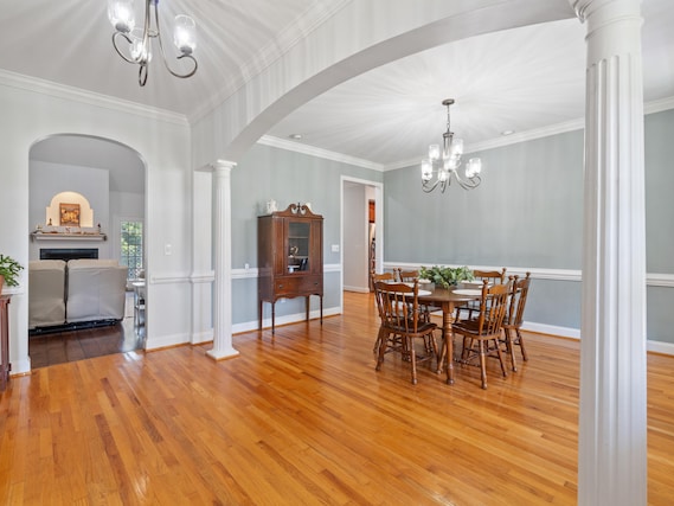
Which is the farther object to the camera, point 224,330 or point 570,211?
point 570,211

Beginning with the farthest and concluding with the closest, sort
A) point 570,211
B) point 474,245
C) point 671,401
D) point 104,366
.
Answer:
point 474,245 > point 570,211 > point 104,366 > point 671,401

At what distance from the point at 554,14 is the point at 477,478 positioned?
7.49ft

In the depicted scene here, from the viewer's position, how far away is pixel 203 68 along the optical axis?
309cm

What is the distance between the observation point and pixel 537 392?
9.78ft

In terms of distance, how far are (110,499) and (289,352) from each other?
7.84 feet

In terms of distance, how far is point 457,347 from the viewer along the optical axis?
4.26 meters

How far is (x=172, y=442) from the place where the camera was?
2157 millimetres

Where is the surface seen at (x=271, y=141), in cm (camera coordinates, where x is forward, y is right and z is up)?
(515, -98, 167)

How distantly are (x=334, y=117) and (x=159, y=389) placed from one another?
3514 millimetres

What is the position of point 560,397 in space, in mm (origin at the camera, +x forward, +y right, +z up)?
(2881, 1830, -1183)

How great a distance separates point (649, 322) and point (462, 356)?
2402mm

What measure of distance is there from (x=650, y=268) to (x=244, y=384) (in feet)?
15.5

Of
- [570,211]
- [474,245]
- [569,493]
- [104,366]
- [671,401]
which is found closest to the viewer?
[569,493]

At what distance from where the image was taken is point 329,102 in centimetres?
384

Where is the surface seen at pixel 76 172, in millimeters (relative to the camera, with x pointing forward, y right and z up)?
(8102, -6272, 1938)

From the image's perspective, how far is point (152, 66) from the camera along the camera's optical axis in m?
3.05

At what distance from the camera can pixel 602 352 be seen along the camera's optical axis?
1165mm

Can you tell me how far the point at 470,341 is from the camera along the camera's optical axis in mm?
3875

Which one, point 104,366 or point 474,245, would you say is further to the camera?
point 474,245

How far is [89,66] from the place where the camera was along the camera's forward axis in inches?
120

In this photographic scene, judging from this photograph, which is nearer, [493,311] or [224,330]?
[493,311]

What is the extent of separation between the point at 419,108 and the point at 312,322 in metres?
3.45
